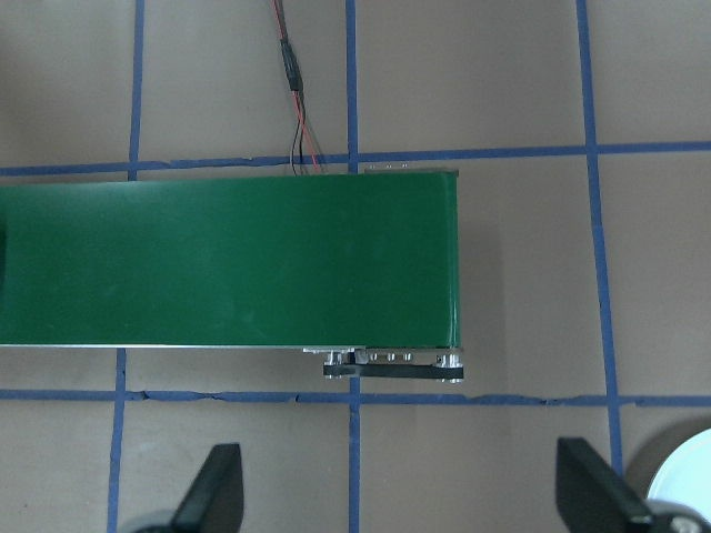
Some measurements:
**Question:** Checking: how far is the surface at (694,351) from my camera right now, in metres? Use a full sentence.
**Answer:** From the lens, the surface at (694,351) is about 0.473 m away.

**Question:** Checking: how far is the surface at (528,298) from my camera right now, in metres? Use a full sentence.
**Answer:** From the lens, the surface at (528,298) is about 0.494 m away.

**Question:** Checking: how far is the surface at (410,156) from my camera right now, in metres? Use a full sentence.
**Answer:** From the lens, the surface at (410,156) is about 0.522 m away.

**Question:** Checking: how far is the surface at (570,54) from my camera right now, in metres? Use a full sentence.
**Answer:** From the lens, the surface at (570,54) is about 0.519 m away.

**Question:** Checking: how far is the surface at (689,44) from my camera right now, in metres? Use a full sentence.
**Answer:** From the lens, the surface at (689,44) is about 0.509 m away.

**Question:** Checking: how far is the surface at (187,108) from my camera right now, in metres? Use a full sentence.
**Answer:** From the lens, the surface at (187,108) is about 0.552 m away.

